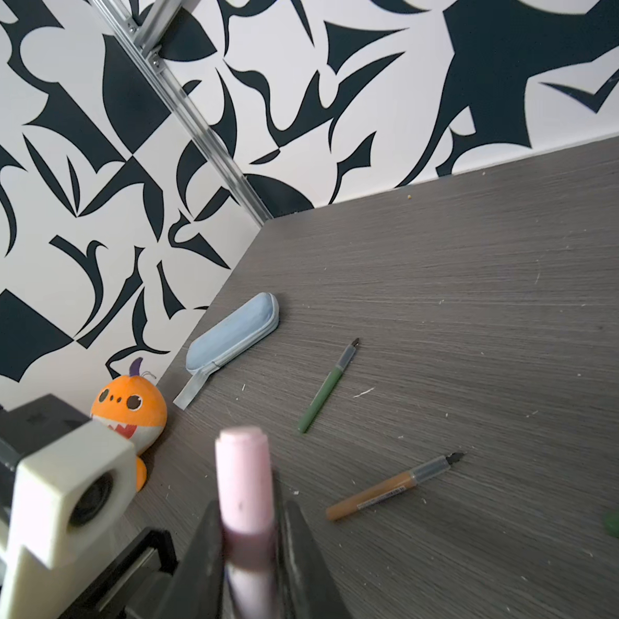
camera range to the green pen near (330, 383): 39.8 centimeters
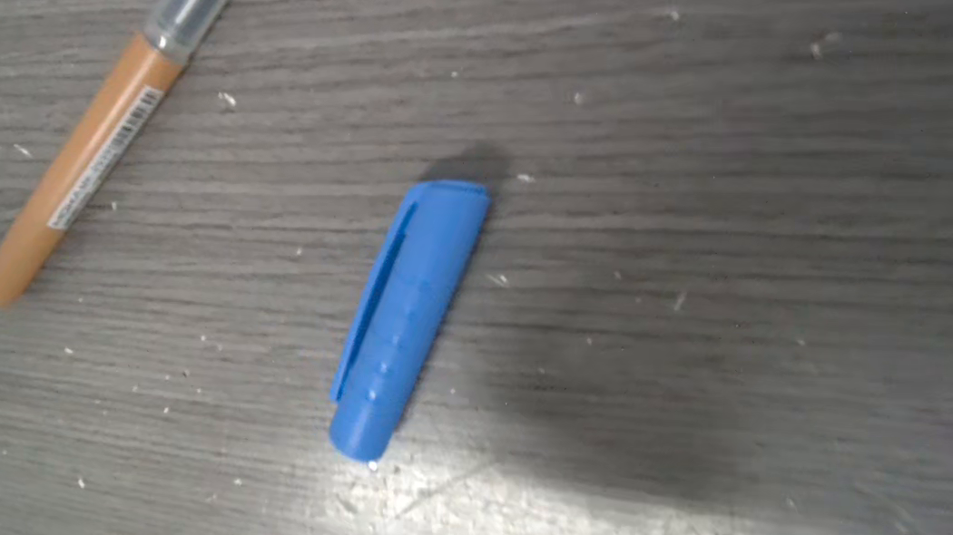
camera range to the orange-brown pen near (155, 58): 13.3 centimeters
